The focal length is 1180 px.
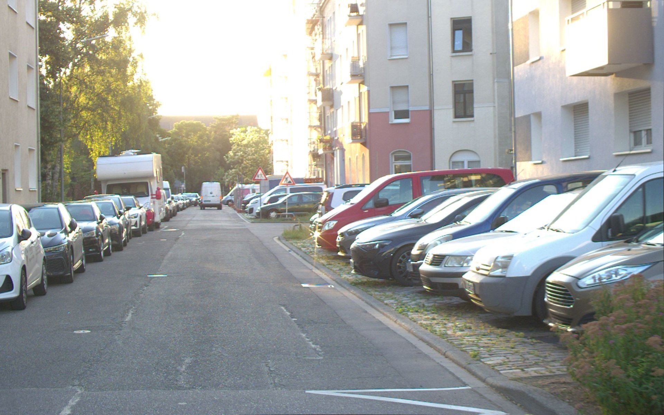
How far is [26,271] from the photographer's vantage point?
52.6 ft

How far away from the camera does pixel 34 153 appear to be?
42.4 m

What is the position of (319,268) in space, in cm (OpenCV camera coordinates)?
(-23, 136, 2502)

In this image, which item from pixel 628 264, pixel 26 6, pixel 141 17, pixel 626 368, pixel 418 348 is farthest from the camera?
pixel 141 17

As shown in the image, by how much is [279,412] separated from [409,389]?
61.4 inches

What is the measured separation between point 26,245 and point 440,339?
21.9ft

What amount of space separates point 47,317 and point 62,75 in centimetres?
4096

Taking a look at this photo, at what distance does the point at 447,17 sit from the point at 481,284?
173 ft

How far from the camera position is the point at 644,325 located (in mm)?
7803

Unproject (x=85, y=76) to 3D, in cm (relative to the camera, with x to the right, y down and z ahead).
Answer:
(-1223, -632, 5943)

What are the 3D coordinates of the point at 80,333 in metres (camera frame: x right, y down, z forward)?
(-2.88, 1.49, 13.66)

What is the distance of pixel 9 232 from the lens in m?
17.6

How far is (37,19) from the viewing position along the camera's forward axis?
43607 millimetres

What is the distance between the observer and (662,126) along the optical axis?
82.1 ft

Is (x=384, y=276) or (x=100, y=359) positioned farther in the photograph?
(x=384, y=276)

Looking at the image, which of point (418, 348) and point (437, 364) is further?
point (418, 348)

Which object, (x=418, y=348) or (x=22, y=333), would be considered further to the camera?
(x=22, y=333)

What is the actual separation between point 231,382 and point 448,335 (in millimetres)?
3496

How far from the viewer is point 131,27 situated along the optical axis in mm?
59108

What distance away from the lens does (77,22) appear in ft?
177

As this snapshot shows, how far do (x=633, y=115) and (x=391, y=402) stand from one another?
18.5 metres

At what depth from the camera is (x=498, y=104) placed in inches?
2499

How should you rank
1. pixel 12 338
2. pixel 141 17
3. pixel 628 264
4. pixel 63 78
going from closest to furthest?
pixel 628 264 → pixel 12 338 → pixel 63 78 → pixel 141 17
